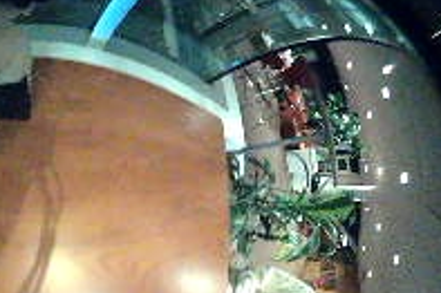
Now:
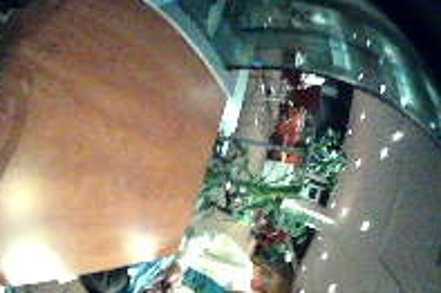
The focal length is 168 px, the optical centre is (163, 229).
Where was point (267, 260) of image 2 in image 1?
[326, 253]
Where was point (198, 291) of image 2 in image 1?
out of view
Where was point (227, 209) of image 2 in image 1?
[268, 235]
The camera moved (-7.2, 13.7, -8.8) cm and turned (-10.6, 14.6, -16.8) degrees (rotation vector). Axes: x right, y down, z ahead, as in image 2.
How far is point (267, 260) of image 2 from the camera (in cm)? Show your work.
Match in image 1: (326, 253)
Lens distortion: too large to triangulate
Depth ≈ 694.2 cm
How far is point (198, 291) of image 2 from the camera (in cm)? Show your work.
Match in image 1: out of view, so can't triangulate
Depth ≈ 98.2 cm
